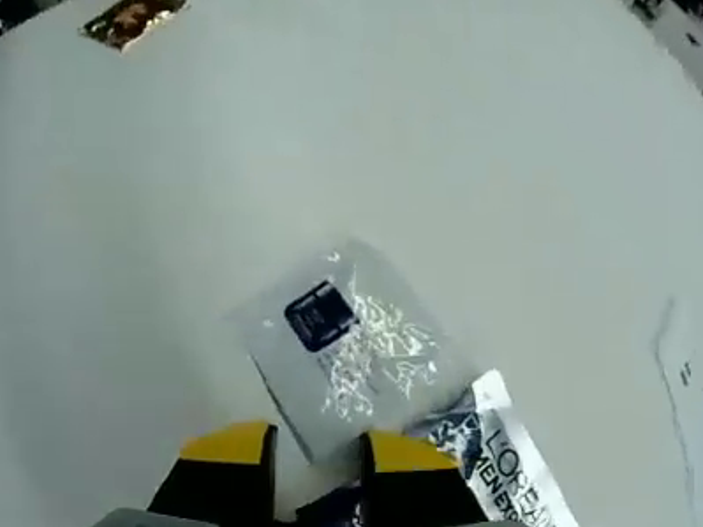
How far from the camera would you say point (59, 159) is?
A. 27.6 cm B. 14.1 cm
B

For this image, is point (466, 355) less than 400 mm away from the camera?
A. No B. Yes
B

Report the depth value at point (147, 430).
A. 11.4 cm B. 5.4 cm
A

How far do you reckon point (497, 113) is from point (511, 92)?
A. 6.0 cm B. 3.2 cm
B

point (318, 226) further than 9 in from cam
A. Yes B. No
B

